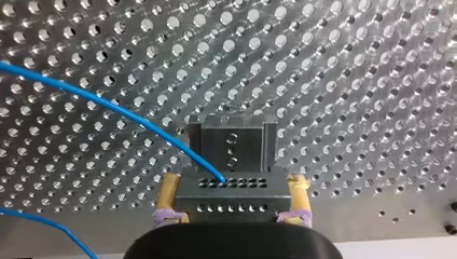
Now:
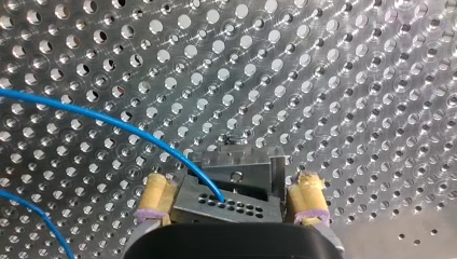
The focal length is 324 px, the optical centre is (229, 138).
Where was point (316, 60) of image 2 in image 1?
[318, 40]
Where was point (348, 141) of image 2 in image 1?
[341, 120]
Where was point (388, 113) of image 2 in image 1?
[381, 96]
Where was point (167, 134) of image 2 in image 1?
[170, 99]
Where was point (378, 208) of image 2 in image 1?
[363, 185]
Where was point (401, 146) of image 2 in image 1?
[390, 128]
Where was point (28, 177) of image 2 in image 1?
[36, 130]
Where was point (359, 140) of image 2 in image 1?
[351, 120]
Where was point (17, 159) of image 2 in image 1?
[27, 111]
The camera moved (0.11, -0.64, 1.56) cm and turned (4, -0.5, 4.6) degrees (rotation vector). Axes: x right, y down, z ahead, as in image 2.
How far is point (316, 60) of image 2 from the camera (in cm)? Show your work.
In image 1: (318, 40)
Lens distortion: small
Corrected for the turn = (318, 40) rotated by (-4, 0.5, -4.6) degrees = (312, 57)
Parallax in x = 312 - 316 = -4 px, too small to triangulate
Depth: about 23.6 cm
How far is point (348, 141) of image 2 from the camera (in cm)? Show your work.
In image 1: (341, 120)
Lens distortion: small
Corrected for the turn = (341, 120) rotated by (-4, 0.5, -4.6) degrees = (343, 134)
Parallax in y = 134 - 141 = -7 px, too small to triangulate
Depth: about 26.4 cm
